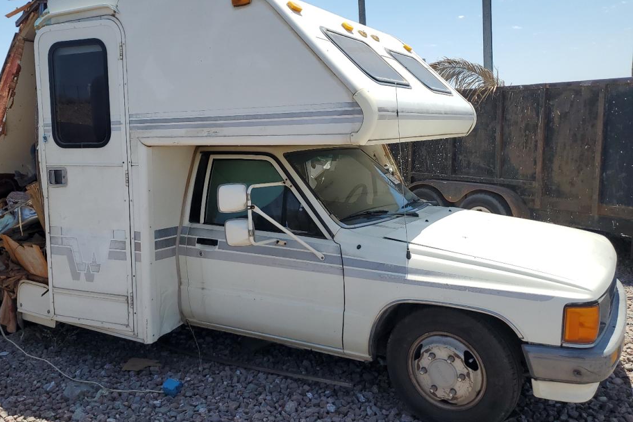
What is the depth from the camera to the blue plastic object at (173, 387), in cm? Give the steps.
Opposite edges: (161, 386), (182, 386)
Physical span across the line of sight ≈ 16.2 cm
Span in the image = 182 - 161 = 21 px
Focal length ≈ 560 px
Distance = focal length · physical span / span in the image = 560 · 16.2 / 21 = 432.0 cm
